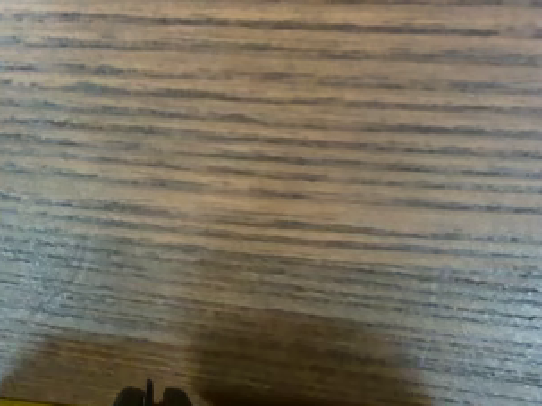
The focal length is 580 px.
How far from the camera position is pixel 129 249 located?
9.5 cm

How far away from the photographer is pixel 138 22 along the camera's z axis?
0.078m

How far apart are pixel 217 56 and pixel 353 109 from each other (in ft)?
0.066

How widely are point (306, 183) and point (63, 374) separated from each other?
61 mm

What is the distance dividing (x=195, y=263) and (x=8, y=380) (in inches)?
1.96

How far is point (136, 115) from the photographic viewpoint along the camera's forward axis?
8.4 centimetres

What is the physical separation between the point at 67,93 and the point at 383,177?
4.8cm

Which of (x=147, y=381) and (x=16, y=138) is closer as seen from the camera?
(x=16, y=138)

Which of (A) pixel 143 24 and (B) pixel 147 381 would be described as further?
(B) pixel 147 381

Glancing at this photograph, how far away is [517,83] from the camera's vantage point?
8.3 cm

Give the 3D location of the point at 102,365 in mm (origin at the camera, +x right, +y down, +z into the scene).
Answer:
(-32, 31, 107)

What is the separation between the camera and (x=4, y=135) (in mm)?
85

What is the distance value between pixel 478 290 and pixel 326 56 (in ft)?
0.146

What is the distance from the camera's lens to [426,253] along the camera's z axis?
0.311ft

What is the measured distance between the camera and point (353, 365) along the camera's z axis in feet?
0.346

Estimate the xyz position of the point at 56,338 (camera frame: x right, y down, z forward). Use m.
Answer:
(-0.040, 0.026, 0.104)

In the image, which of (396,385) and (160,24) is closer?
(160,24)

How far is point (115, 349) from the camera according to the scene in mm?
105

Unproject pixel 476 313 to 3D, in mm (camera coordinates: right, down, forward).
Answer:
(32, 18, 100)

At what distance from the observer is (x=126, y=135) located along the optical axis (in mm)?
86

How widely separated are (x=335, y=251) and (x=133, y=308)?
3.6cm
